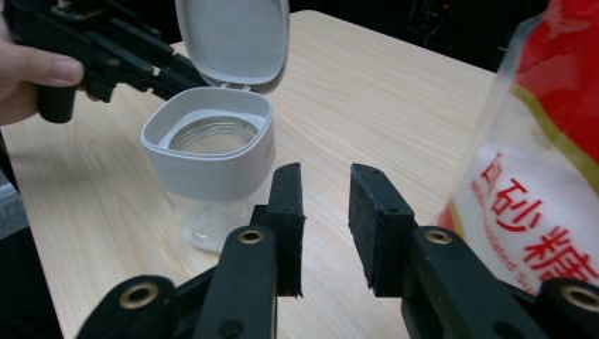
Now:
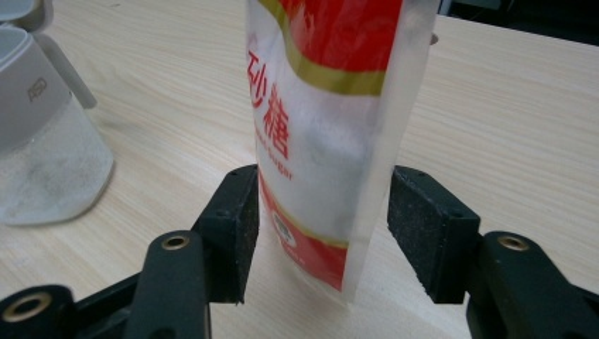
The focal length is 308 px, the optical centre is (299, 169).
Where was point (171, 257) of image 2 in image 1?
on the gripper
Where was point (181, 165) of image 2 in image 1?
[337, 223]
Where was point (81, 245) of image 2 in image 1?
hidden
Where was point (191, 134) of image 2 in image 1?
[343, 192]
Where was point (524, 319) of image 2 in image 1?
on the gripper
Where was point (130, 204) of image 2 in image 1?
hidden
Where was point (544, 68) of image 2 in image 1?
out of view
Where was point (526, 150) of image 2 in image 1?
out of view
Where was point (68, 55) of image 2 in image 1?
hidden
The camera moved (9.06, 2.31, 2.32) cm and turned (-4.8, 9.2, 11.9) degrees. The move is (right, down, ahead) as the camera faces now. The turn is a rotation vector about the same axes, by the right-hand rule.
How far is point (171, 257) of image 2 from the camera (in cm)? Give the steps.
Same point in image 1: it moves with the camera, so can't triangulate
Estimated depth ~ 6.3 cm
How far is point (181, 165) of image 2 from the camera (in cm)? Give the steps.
Same point in image 1: (337, 223)
Lens distortion: small
Corrected for the turn = (337, 223) rotated by (4.8, -9.2, -11.9) degrees = (295, 193)
Parallax in x = 295 - 181 = 114 px
Pixels from centre = 295 - 299 = -4 px
Depth = (focal length * move right - pixels from centre * move ahead) / parallax = (308 * 9.06 - (-4) * 2.32) / 114 = (2790.48 - (-9.28)) / 114 = 2799.76 / 114 = 24.6 cm
